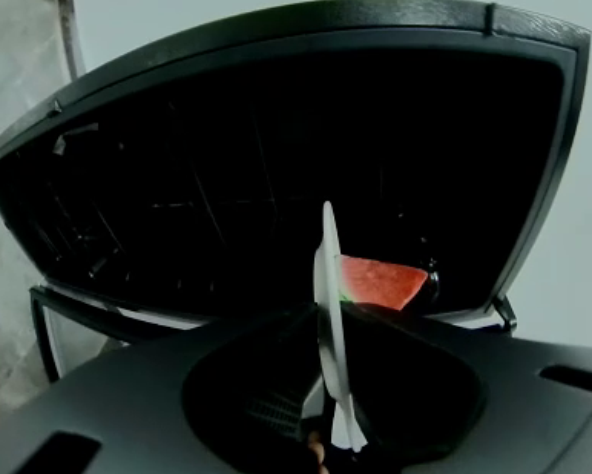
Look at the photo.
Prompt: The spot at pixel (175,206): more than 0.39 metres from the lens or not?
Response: Yes

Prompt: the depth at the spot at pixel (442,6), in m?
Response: 0.081

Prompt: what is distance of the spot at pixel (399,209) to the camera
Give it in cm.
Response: 42.6

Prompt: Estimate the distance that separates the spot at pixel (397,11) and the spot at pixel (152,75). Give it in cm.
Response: 18.6

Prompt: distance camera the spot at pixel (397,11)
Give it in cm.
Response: 9.0

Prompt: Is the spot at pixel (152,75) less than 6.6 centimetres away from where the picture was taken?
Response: No

